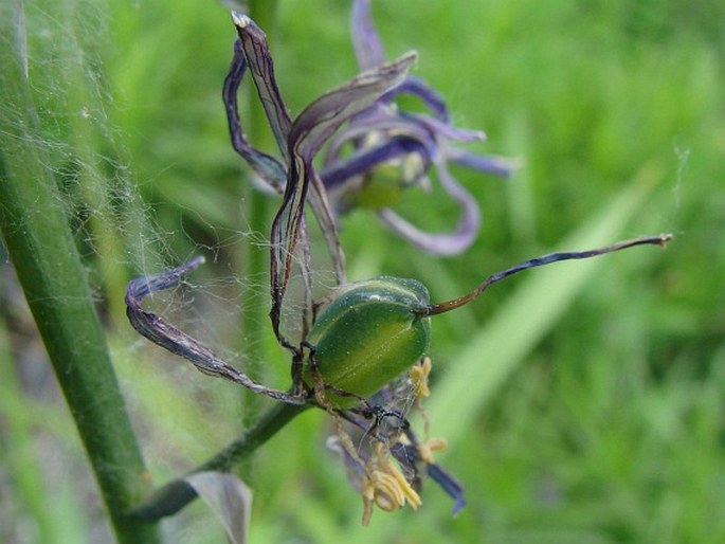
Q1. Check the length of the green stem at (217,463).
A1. 16 mm

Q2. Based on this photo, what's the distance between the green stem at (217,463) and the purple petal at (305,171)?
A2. 26 mm

